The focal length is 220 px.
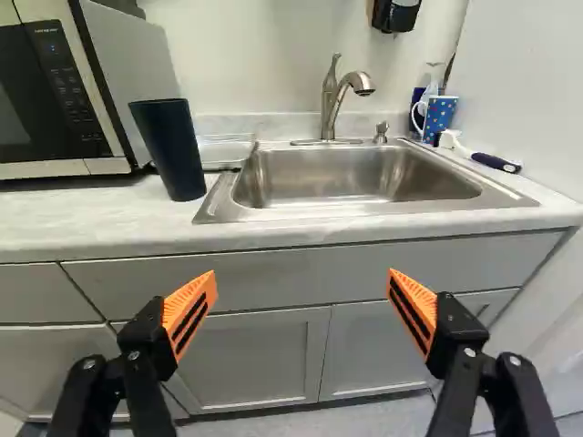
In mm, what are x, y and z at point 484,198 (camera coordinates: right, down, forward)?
(351, -56, 410)

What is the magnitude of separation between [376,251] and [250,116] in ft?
2.213

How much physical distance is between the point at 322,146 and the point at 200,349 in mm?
674

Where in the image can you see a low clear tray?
[224, 148]

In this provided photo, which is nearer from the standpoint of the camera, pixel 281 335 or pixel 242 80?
pixel 281 335

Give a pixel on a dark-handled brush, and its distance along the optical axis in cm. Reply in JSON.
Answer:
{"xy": [497, 162], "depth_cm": 53.3}

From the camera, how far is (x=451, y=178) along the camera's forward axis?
0.537 m

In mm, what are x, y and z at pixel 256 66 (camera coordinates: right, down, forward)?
(-147, -537, 716)

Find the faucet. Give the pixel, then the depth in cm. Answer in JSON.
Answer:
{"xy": [333, 101], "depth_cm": 65.3}

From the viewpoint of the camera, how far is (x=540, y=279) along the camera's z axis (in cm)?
46.6

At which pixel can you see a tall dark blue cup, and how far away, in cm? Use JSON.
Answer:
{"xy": [172, 150], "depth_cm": 36.6}

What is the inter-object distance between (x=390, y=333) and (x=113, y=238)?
598 mm

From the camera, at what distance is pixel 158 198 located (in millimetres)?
427

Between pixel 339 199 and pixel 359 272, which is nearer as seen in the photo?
pixel 359 272

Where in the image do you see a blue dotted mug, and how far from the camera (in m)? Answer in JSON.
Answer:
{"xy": [439, 114], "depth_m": 0.690}

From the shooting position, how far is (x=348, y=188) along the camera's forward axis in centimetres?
79.7

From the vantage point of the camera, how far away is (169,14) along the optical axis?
2.042 ft

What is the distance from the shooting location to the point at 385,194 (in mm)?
797

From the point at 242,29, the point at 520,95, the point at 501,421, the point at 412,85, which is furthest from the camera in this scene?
the point at 412,85

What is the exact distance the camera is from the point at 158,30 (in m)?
0.571

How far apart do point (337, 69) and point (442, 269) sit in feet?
2.370

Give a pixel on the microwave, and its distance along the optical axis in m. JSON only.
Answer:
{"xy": [55, 91], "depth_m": 0.363}

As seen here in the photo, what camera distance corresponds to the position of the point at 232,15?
63.8 centimetres
